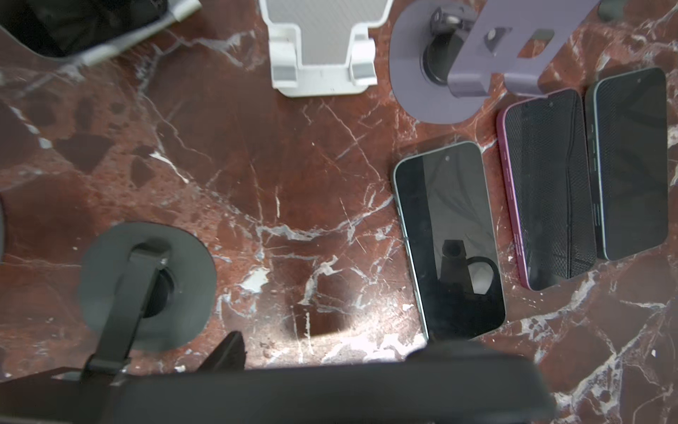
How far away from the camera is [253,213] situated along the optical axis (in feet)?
0.547

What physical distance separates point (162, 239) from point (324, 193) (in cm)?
11.2

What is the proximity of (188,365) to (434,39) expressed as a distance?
27.8cm

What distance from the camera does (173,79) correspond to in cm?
15.2

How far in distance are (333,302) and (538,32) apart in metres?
0.192

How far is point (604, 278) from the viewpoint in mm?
221

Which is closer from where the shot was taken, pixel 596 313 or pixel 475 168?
pixel 475 168

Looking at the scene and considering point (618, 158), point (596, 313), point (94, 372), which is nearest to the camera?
point (94, 372)

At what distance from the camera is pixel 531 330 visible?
21.3cm

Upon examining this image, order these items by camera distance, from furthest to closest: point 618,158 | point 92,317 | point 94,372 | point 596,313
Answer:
point 596,313
point 618,158
point 92,317
point 94,372

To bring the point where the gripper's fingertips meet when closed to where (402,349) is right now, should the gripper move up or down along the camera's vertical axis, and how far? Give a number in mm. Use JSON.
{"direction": "down", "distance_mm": 54}

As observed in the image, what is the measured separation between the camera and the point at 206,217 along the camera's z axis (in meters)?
0.163

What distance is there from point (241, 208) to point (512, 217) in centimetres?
21.4

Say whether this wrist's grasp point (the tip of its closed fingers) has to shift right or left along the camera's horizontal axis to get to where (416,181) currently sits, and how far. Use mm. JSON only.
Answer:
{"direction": "right", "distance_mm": 59}

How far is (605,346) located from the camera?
0.228 m

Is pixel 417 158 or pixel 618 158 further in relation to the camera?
pixel 618 158

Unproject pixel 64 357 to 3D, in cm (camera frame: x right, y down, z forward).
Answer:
(-18.1, 9.1, 15.7)

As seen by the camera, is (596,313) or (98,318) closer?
(98,318)

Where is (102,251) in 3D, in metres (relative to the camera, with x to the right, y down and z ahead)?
(-0.153, 0.025, 0.155)

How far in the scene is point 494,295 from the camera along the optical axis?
0.640ft

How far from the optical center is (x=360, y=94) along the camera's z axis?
0.562 feet

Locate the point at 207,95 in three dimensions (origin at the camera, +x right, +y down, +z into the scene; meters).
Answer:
(-0.085, -0.071, 0.156)

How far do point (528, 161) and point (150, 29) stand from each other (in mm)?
271

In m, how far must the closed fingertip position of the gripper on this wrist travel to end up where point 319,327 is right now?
0.093

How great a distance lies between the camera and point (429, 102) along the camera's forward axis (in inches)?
7.04

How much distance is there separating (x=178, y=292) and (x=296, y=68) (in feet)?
0.524

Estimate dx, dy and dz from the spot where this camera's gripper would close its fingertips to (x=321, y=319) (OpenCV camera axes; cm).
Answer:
(-1.2, 2.6, 8.7)
